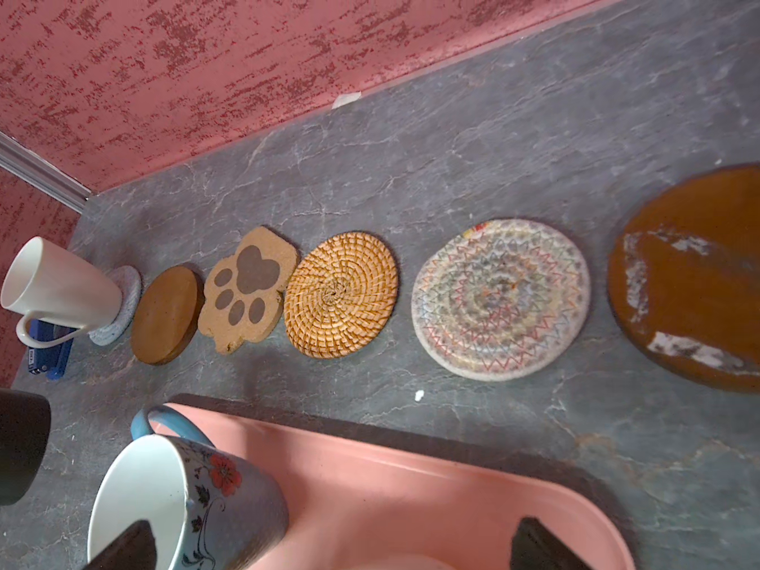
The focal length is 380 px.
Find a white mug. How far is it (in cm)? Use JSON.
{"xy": [60, 286], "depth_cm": 41.6}
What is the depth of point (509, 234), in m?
0.25
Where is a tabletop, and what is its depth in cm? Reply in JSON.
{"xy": [495, 147], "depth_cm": 28.7}
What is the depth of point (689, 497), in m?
0.17
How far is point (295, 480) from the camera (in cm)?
28.0
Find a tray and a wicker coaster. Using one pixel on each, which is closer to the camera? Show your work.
Tray: at (408, 497), depth ~ 23.5 cm
Wicker coaster: at (340, 294), depth ~ 31.2 cm
Depths: 23.5 < 31.2
Answer: tray
